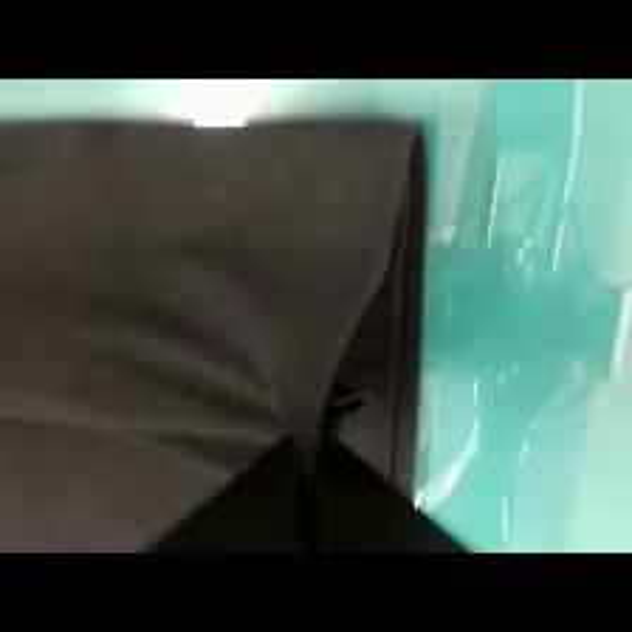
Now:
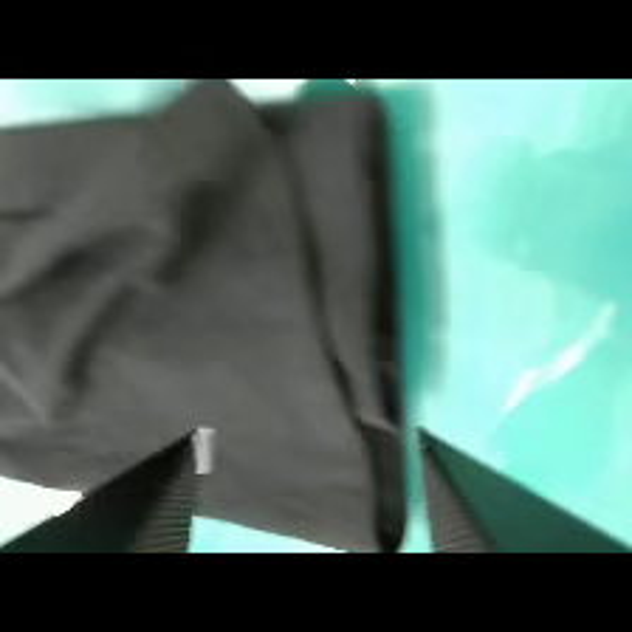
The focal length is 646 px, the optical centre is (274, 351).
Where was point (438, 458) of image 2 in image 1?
on the gripper
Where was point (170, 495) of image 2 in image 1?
on the gripper
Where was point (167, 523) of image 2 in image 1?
on the gripper
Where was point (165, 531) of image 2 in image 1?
on the gripper
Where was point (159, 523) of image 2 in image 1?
on the gripper
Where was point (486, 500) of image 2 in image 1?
on the gripper
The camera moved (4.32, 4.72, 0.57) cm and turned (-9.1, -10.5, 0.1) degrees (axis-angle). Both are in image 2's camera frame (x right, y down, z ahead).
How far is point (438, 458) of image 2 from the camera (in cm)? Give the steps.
Same point in image 1: it moves with the camera, so can't triangulate
Depth by eye ≈ 14.8 cm
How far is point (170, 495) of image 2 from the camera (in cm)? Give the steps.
Same point in image 1: it moves with the camera, so can't triangulate
Depth by eye ≈ 13.5 cm
